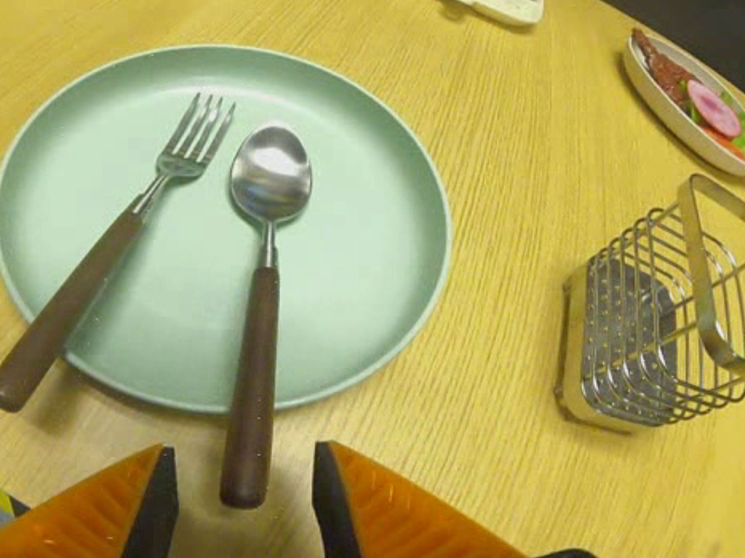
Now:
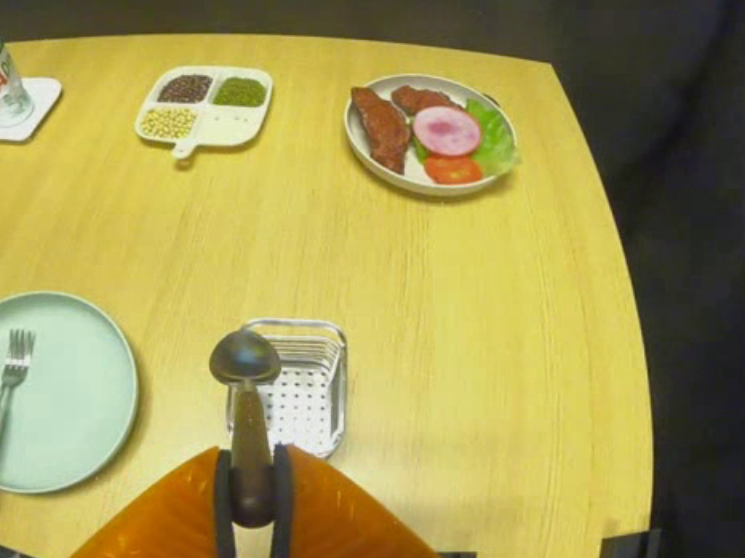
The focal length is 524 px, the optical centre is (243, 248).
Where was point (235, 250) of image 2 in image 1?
[531, 120]
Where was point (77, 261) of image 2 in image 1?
[311, 55]
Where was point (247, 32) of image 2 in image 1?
out of view
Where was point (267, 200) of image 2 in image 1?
[555, 88]
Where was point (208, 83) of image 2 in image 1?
out of view
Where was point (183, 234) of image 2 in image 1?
[462, 78]
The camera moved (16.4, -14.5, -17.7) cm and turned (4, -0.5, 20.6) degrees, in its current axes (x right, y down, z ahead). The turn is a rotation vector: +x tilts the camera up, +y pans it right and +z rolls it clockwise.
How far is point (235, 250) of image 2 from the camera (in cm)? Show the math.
Match in image 1: (531, 120)
Lens distortion: too large to triangulate
Depth ~ 49.6 cm
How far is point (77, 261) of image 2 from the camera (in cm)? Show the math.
Match in image 1: (311, 55)
Lens distortion: too large to triangulate
Depth ~ 50.8 cm
